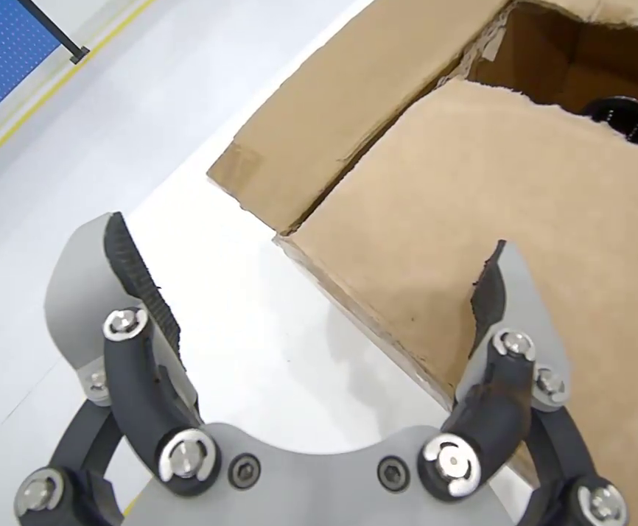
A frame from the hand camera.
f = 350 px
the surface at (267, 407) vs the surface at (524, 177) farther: The surface at (267, 407).
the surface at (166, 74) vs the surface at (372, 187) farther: The surface at (166, 74).
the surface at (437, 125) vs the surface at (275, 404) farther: The surface at (275, 404).
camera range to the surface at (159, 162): 147 centimeters.
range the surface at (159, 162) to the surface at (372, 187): 155 centimeters.
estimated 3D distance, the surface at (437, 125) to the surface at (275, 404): 25 centimeters.
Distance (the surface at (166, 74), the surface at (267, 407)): 191 centimeters.
